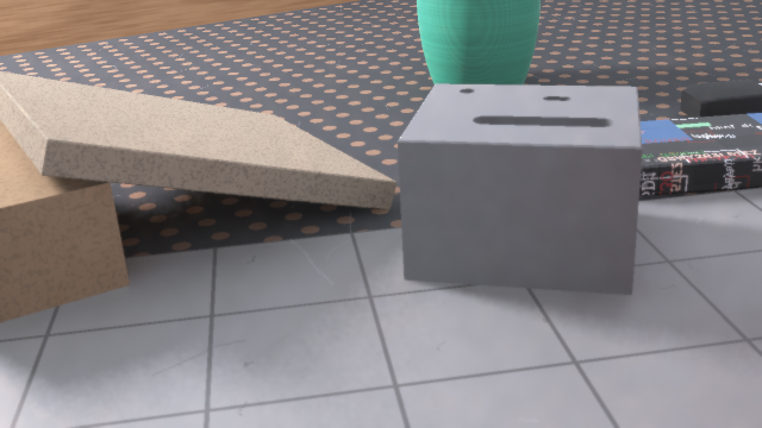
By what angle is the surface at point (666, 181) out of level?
90 deg.

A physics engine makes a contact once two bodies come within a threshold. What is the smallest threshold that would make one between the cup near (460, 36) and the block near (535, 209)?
5in.

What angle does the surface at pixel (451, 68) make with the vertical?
13 deg.

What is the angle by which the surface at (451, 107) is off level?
0 deg.

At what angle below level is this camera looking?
24 deg.

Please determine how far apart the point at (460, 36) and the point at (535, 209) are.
7in.

